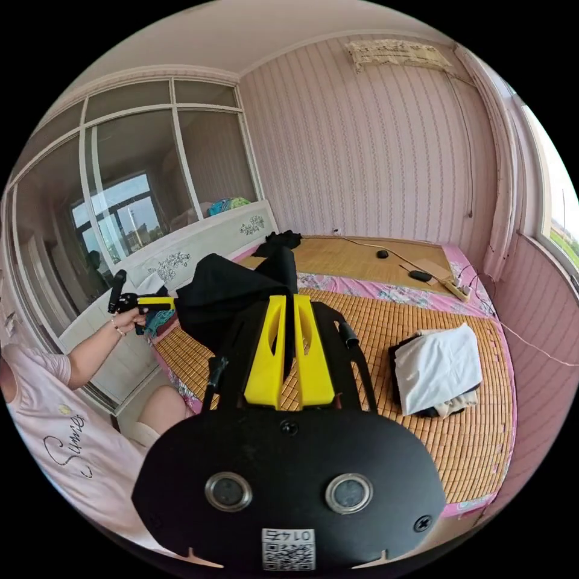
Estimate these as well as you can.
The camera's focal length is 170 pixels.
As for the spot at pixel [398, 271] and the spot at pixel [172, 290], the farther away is the spot at pixel [172, 290].
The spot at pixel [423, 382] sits 34.6 cm from the camera.
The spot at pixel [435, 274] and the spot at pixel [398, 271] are 25.6 cm apart.
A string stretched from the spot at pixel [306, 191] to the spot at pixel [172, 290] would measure 163.1 cm.
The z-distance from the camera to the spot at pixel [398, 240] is 136.5 cm.
